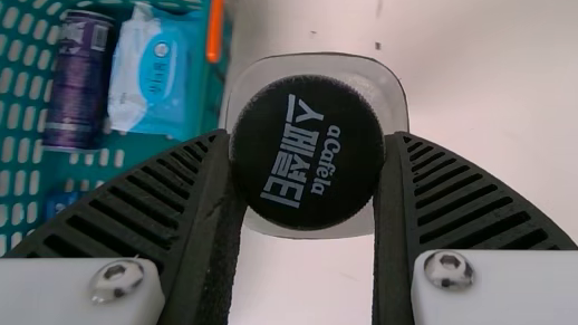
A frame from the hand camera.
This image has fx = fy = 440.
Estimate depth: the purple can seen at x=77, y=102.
46.0 centimetres
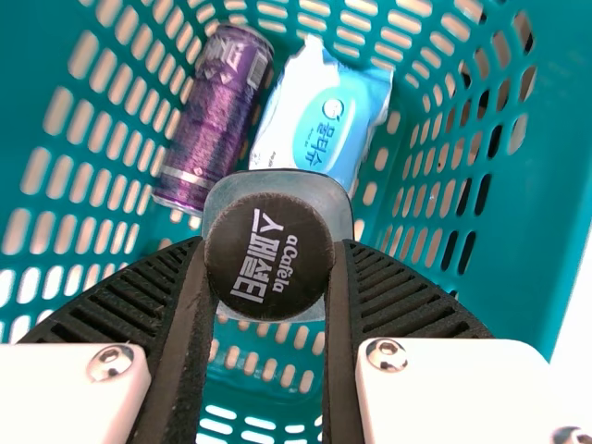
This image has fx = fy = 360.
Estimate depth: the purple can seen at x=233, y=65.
27.8 centimetres
